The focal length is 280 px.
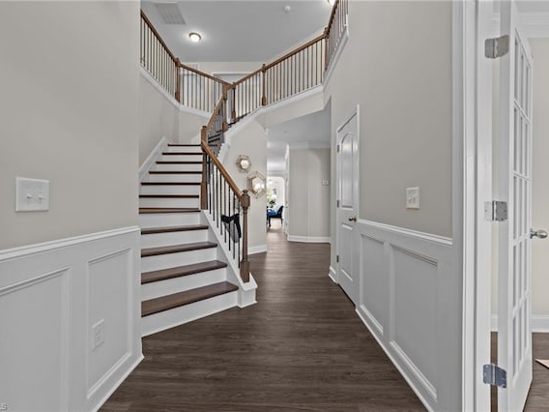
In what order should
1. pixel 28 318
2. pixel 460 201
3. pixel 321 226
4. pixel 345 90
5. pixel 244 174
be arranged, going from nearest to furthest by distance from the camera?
pixel 28 318
pixel 460 201
pixel 345 90
pixel 244 174
pixel 321 226

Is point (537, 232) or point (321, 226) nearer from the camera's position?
point (537, 232)

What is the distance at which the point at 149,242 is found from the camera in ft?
9.66

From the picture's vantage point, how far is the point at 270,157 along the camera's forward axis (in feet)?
34.0

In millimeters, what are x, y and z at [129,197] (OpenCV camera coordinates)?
(-939, -53, 1808)

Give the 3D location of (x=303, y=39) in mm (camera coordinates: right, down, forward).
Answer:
(743, -4210, 7074)

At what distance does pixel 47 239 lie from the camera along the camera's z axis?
1.14 m

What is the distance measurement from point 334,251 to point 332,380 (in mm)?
2315

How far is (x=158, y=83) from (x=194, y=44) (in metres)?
2.99

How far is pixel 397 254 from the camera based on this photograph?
1.87m

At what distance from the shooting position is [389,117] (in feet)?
6.75

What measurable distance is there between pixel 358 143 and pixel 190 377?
2347mm

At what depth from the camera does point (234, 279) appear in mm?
2949

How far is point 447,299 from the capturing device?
4.45 feet

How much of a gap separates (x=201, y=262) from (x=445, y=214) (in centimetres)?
240

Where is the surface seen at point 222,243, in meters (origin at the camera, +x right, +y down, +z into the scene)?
(-0.58, 0.42, 3.13)

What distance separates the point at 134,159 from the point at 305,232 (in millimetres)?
6211

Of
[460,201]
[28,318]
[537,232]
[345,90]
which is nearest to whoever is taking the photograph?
[28,318]

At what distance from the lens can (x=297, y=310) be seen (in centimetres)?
280

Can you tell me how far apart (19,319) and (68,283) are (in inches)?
8.9

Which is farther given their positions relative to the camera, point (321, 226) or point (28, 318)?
point (321, 226)

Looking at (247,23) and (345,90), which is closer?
(345,90)

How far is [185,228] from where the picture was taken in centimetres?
315
